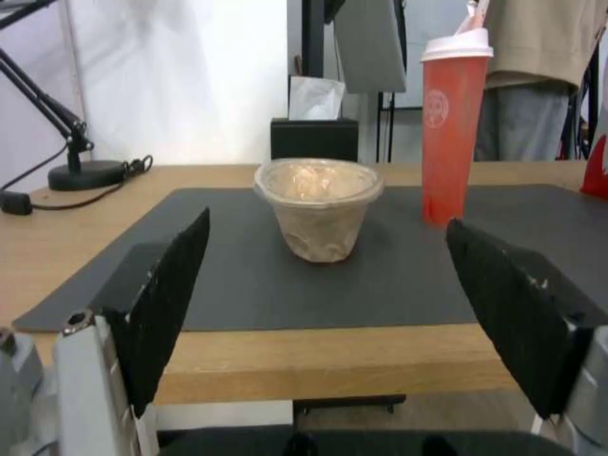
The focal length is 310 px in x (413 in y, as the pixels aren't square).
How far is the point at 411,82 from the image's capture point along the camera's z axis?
2624 millimetres

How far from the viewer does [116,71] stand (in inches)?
30.89

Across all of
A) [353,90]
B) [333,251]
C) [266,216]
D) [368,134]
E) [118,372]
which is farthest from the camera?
[368,134]

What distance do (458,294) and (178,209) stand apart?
42.1 cm

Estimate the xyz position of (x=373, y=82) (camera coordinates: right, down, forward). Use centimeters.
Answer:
(43.2, -67.6, 186.5)

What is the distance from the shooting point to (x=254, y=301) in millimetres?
293

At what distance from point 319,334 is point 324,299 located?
0.139 feet

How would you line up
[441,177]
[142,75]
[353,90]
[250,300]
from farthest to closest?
[353,90]
[142,75]
[441,177]
[250,300]

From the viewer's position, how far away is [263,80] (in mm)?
798

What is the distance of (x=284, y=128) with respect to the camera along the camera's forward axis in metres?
0.668

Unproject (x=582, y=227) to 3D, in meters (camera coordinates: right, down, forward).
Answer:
(0.399, -0.003, 0.430)

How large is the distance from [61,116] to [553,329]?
0.811 m

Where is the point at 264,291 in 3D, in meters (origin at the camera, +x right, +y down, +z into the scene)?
(-0.038, 0.046, 0.309)

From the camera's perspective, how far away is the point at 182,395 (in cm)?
23.2

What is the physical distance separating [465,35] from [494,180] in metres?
0.368

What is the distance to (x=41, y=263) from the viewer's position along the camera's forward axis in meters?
0.354

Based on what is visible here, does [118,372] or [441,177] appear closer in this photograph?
[118,372]

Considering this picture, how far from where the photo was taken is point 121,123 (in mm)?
812

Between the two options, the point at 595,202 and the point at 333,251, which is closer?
the point at 333,251

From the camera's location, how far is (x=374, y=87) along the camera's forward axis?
1871 mm

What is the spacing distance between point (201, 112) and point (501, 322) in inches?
32.64

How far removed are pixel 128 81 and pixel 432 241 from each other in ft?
2.609
